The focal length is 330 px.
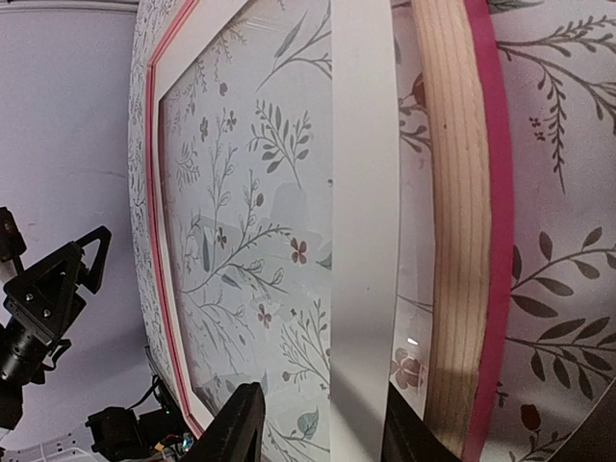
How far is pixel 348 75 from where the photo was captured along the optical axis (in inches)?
3.13

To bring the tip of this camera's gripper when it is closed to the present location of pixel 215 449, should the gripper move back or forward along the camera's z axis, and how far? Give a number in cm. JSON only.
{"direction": "back", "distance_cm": 3.5}

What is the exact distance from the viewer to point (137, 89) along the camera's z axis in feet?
1.42

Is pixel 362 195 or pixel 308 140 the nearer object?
pixel 362 195

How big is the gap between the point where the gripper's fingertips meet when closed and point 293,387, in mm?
81

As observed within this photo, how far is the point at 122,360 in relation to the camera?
582mm

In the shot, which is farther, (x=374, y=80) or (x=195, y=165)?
(x=195, y=165)

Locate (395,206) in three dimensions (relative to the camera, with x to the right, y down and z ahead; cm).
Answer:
(1.9, -0.5, 7.2)

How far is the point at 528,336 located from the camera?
7.1 cm

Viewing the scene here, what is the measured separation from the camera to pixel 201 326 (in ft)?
0.89

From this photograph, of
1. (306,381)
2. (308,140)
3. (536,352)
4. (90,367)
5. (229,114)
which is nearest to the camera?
(536,352)

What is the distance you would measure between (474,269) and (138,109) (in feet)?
1.64

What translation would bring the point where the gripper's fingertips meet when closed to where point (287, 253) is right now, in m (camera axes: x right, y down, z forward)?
(-0.012, -0.041, 0.060)

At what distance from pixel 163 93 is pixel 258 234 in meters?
0.22

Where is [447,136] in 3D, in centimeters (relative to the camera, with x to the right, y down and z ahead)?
(3.1, -2.1, 6.7)

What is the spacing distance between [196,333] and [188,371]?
0.09m

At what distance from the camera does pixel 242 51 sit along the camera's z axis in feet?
0.55

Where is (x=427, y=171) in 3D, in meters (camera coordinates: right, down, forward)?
(0.035, -0.017, 0.092)

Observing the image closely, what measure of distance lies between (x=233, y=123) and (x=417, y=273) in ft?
0.45

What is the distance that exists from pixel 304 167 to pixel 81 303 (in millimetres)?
328

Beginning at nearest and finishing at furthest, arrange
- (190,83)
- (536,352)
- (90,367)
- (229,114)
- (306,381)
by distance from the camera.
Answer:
(536,352) < (306,381) < (229,114) < (190,83) < (90,367)

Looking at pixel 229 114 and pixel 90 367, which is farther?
pixel 90 367

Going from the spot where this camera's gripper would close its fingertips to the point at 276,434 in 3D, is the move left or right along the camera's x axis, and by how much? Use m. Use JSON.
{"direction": "left", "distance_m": 0.024}

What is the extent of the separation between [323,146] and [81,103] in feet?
2.00

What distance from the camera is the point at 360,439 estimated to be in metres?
0.08

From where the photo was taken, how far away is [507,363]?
0.08 m

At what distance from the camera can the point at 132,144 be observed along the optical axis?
0.47m
